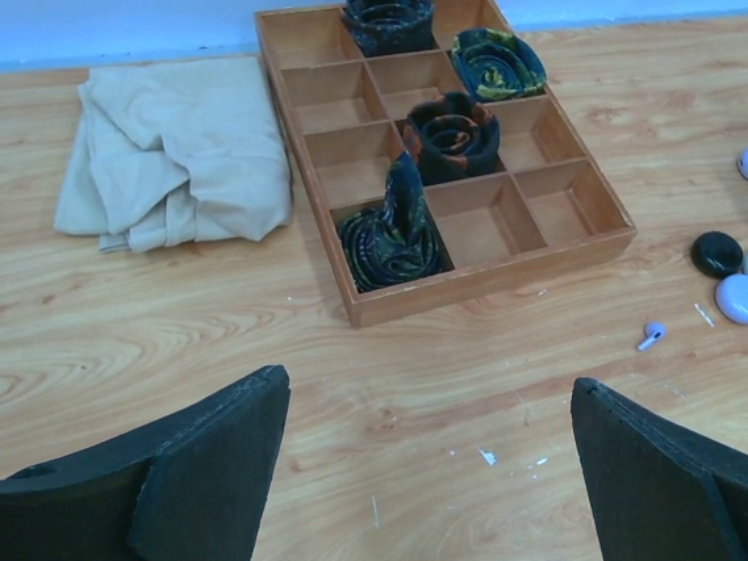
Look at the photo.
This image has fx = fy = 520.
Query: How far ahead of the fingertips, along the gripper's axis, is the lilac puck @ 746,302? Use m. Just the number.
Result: 0.236
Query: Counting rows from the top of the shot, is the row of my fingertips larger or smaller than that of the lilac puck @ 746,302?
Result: larger
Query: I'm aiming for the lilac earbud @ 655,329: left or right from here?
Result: right
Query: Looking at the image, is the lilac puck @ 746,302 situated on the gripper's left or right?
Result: right
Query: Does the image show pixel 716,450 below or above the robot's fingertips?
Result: below
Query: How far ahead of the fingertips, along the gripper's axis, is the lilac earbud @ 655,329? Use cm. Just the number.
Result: 20.8
